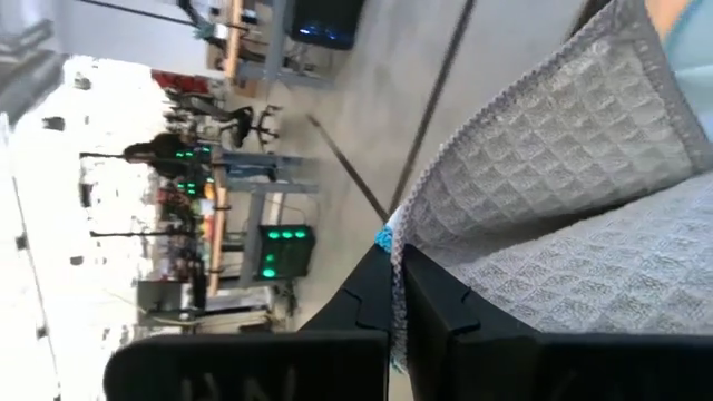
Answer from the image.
Report the point-to-point distance between the surface at (15, 272) and the surface at (351, 89).

roughly 3.59 m

What's the length of the vector from the surface at (234, 189) to the surface at (171, 228)?

It's about 1.04 m.

From the camera, how far is the surface at (351, 89)?

Around 2.73 m.

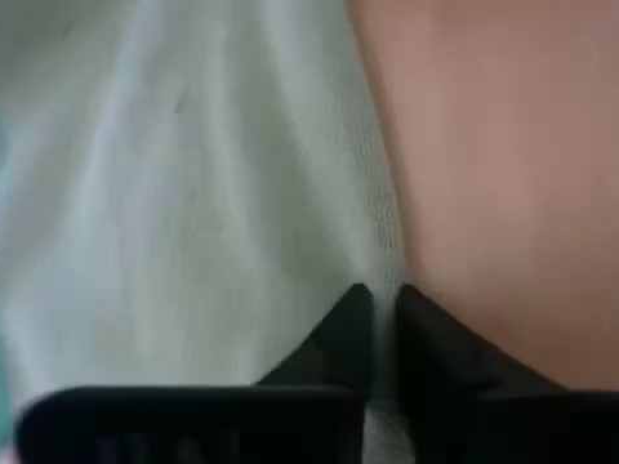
Report the point-to-point distance between the surface at (76, 66) and the surface at (605, 157).

roughly 0.18 m

What's the length of the vector from the surface at (569, 106) to the surface at (249, 152)?

It's about 0.09 m.

From the camera, how far is the surface at (283, 72)?

Around 0.12 m.

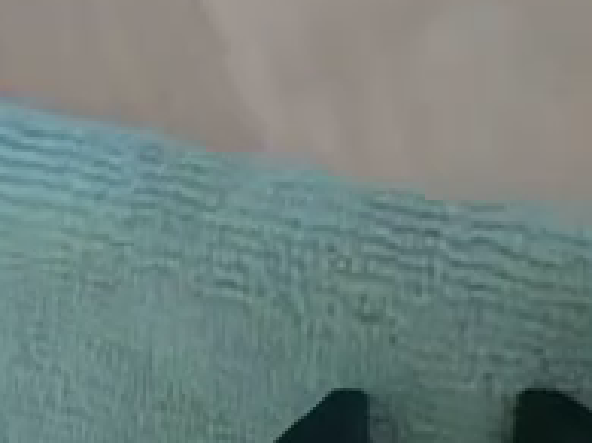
Report the point-to-point distance between the surface at (56, 317) and the surface at (402, 365).

roughly 0.04 m

What's the length of the vector from the surface at (183, 213) to the surface at (259, 365)?

It's about 0.02 m.

From the camera, how far is the surface at (153, 347)?

Around 0.12 m.

